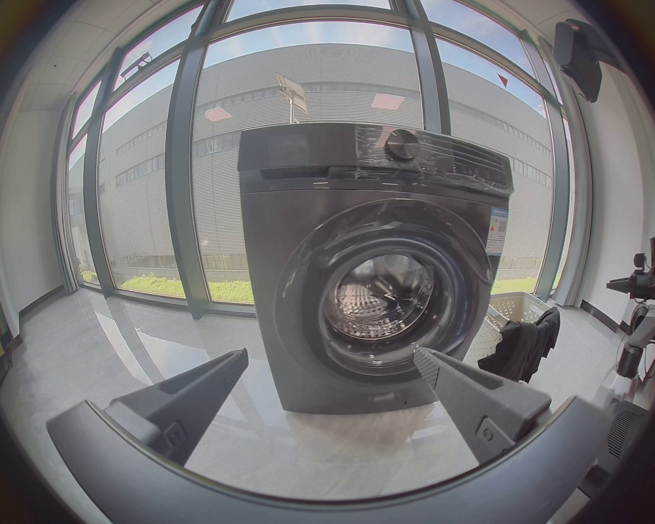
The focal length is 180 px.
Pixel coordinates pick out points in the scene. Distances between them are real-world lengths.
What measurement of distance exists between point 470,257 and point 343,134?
1.082 ft

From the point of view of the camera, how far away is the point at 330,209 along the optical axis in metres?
0.303

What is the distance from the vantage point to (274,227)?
31.6 cm

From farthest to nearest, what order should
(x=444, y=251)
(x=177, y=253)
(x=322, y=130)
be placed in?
(x=177, y=253), (x=444, y=251), (x=322, y=130)

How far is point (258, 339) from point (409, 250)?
0.922m

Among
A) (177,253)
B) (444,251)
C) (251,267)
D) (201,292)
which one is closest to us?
(444,251)

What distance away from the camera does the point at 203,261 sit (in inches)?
41.57

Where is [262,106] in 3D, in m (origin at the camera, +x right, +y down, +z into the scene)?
(-0.358, -0.866, 0.756)

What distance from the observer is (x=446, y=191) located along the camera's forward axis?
0.281m

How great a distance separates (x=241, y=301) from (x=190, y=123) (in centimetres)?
123.8

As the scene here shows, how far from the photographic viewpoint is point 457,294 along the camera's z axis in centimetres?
33.5

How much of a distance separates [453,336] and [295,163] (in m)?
0.513

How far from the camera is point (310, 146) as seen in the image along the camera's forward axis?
266mm

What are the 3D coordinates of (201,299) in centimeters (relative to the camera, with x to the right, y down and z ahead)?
(-86.9, 26.4, 105.7)

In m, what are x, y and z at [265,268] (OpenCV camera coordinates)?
(-0.124, 0.014, 0.344)

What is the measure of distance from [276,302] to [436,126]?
3.514 ft

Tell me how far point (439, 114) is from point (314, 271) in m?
1.006

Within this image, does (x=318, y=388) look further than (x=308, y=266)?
Yes

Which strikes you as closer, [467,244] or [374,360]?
[467,244]

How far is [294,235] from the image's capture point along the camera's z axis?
12.59 inches

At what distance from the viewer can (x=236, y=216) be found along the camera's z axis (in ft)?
3.156

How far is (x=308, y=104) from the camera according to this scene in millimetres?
754

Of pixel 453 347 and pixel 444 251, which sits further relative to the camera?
pixel 453 347
